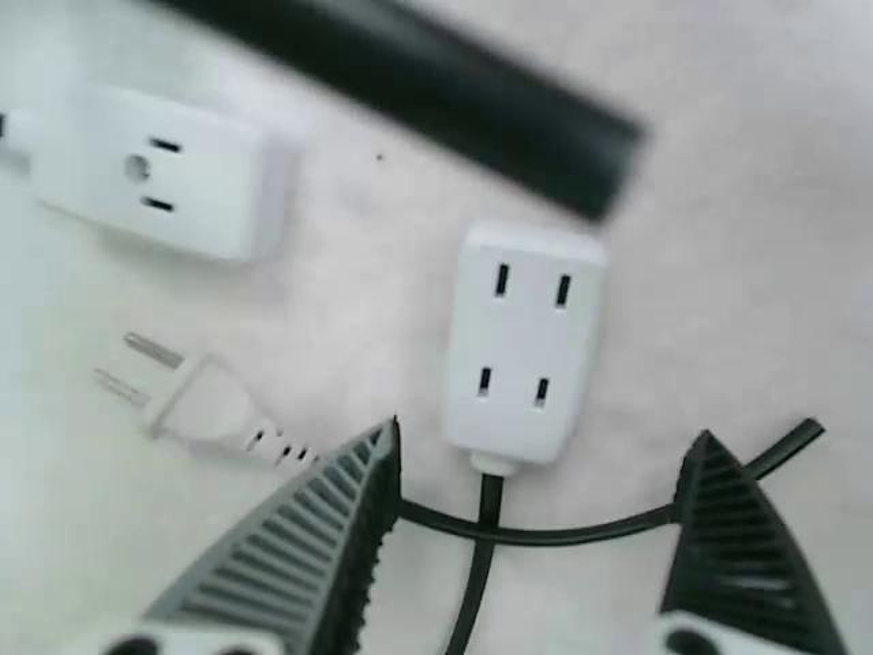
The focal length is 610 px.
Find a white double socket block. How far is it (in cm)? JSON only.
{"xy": [525, 341], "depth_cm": 12.7}
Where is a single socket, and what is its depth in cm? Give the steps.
Location: (150, 171)
Edges: (129, 232), (165, 99)
Size in pixels = sqrt((165 - 129)**2 + (232 - 99)**2) = 138 px
True size ~ 2.9 cm
Depth = focal length * true size / size in pixels = 610 * 2.9 / 138 = 12.8 cm
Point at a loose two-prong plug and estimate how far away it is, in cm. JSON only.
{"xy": [206, 401], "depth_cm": 14.6}
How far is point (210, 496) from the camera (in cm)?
16.7
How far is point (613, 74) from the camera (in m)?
0.131
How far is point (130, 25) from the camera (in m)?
0.142
